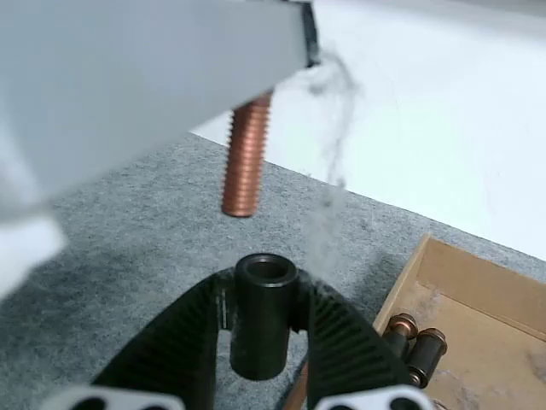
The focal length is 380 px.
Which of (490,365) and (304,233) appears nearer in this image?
(490,365)

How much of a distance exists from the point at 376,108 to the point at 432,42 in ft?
0.30

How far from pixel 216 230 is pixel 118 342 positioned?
152mm

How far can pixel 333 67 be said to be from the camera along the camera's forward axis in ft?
1.52

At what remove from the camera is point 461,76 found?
1.346 feet

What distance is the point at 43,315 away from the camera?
24.5 centimetres

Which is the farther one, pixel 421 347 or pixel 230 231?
pixel 230 231

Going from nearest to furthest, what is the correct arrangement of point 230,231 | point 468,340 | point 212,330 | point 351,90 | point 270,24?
1. point 270,24
2. point 212,330
3. point 468,340
4. point 230,231
5. point 351,90

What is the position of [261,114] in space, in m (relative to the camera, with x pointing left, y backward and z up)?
(0.006, -0.099, 0.023)

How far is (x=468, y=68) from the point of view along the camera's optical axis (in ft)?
1.33

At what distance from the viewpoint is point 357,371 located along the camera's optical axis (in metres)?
0.08

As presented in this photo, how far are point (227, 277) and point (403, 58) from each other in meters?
0.39

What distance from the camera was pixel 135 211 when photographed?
1.232ft

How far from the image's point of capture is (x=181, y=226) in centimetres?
36.8

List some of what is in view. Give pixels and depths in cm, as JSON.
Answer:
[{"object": "black sleeve", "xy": [265, 342], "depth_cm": 11.6}]

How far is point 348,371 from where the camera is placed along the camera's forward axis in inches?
3.32

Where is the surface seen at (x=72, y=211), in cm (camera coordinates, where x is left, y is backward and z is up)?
(19.3, -35.4, -0.6)

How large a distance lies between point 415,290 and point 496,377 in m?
0.09
